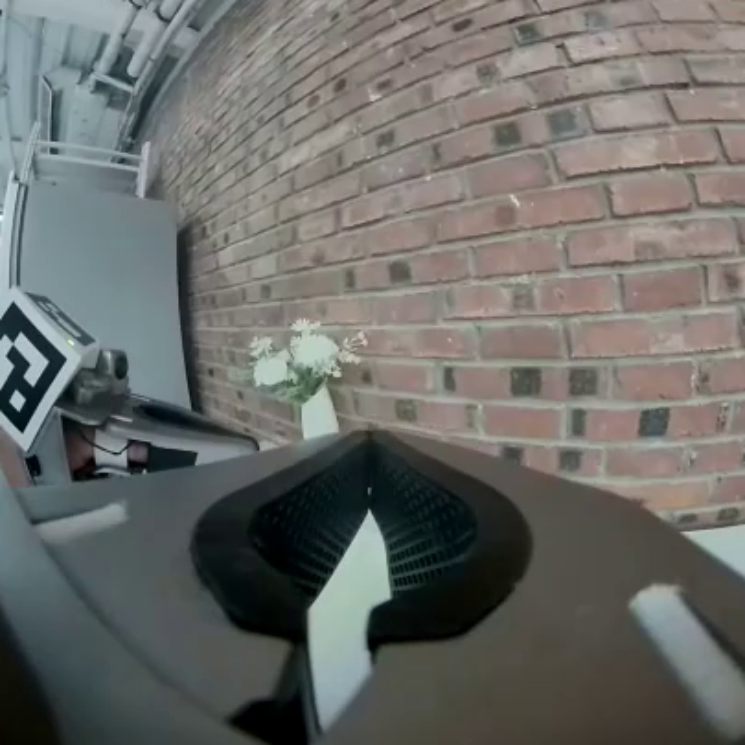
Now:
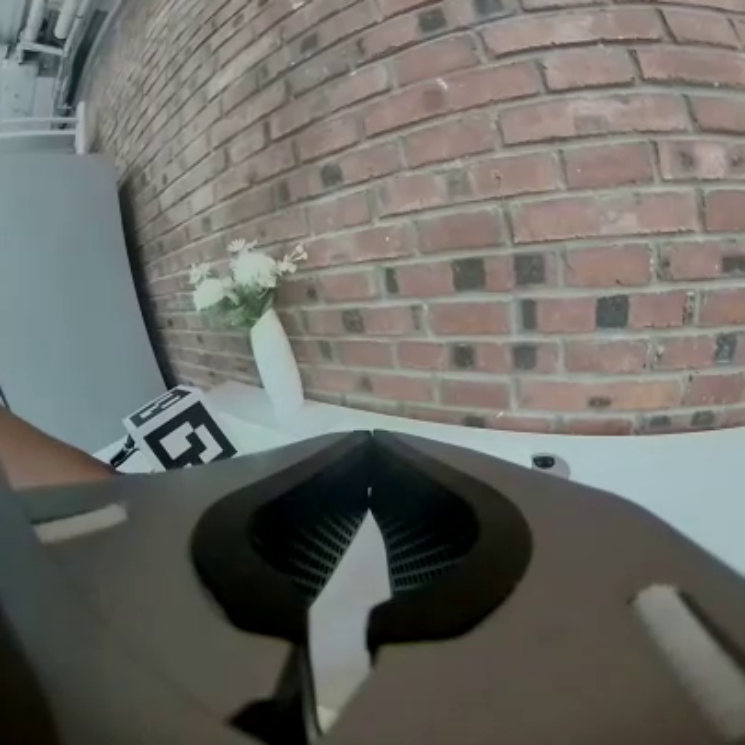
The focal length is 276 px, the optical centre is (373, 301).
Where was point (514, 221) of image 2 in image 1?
[572, 337]
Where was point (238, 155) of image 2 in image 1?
[305, 234]
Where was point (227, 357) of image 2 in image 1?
[267, 419]
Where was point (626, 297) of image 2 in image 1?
[667, 409]
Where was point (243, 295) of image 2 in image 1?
[302, 374]
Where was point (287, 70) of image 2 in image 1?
[363, 163]
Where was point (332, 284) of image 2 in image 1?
[388, 372]
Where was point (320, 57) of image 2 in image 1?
[396, 156]
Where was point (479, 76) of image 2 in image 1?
[549, 196]
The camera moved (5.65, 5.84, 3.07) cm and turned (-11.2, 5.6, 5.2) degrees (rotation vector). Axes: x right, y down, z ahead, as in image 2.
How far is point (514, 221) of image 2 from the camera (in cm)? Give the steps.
Match in image 1: (572, 337)
Lens distortion: too large to triangulate
Estimated depth: about 31.1 cm
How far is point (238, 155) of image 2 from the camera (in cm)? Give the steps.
Match in image 1: (305, 234)
Lens distortion: too large to triangulate
Estimated depth: about 48.2 cm
